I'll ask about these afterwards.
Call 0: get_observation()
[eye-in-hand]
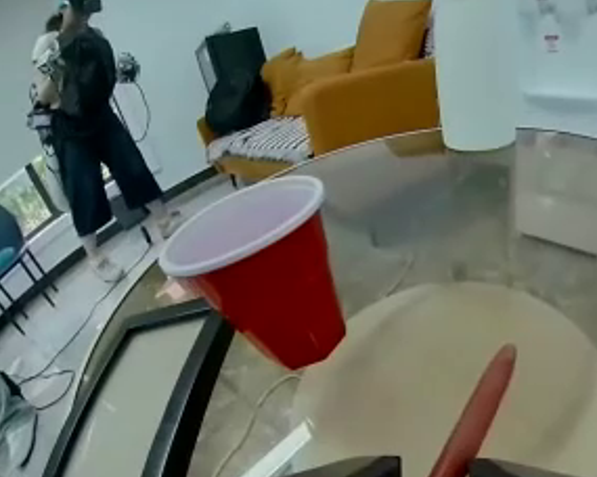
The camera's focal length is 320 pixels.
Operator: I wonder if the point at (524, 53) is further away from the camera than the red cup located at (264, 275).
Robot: Yes.
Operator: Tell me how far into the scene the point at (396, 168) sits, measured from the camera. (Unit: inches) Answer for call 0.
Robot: 17.0
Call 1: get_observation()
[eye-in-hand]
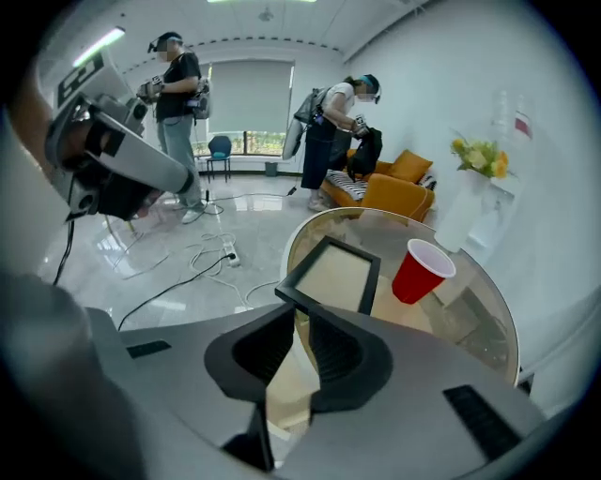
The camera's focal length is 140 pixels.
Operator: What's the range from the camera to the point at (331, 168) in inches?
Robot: 74.3
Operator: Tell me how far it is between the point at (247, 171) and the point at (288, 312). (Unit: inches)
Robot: 129.4
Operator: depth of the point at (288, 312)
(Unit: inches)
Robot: 3.7
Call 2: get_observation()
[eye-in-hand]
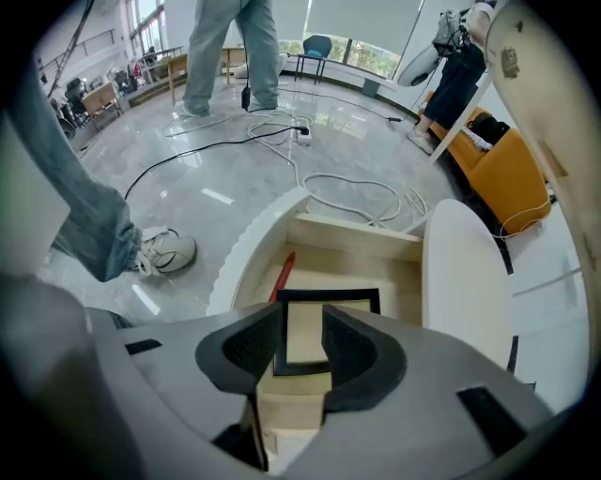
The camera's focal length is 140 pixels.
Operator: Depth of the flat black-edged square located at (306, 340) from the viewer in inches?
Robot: 6.2
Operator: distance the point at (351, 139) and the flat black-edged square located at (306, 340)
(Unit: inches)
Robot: 32.5
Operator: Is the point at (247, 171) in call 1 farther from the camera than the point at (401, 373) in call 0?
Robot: Yes.
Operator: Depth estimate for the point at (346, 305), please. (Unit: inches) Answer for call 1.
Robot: 6.2
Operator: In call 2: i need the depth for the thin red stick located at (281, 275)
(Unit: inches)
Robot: 7.8
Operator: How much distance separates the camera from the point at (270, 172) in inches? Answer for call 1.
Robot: 110.6
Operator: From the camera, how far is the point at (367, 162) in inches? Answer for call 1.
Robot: 41.1
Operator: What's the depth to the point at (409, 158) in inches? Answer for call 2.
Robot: 27.1
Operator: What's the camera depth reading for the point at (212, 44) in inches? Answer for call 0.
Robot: 89.1
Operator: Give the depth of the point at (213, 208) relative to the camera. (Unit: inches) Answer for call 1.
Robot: 52.5
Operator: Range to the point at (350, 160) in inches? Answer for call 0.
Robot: 18.8
